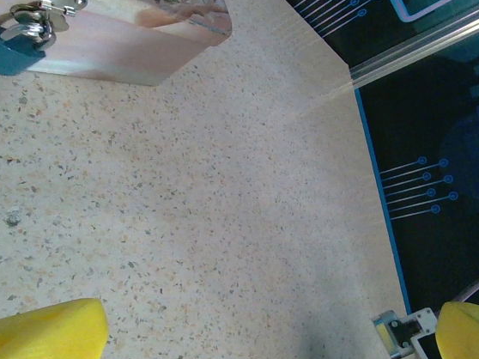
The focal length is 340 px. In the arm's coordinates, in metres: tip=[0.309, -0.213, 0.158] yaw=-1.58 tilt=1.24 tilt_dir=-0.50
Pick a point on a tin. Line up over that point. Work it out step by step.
Tin: pixel (120, 54)
Where the gripper would land: (43, 342)
Offset right in the image ≈ -0.024 m (measured parallel to the ground, though from here the point appears right of the landing spot)
Offset up in the image ≈ 0.166 m
Image right, in the arm's axes = (cos(yaw), sin(yaw)) = (cos(-1.58), sin(-1.58)) = (-0.009, -1.000)
Image up, in the arm's axes = (-sin(yaw), cos(yaw)) = (1.000, -0.009)
Move = offset right * image right + offset up * image up = -0.024 * (-0.009, -1.000) + 0.166 * (1.000, -0.009) = (0.166, 0.023) m
Goal = tip + move = (0.309, -0.213) + (0.166, 0.023) = (0.475, -0.190) m
Length of the move = sqrt(0.166^2 + 0.023^2) = 0.168 m
Lined up before the move (within 0.02 m)? 0.168 >= 0.02, so no
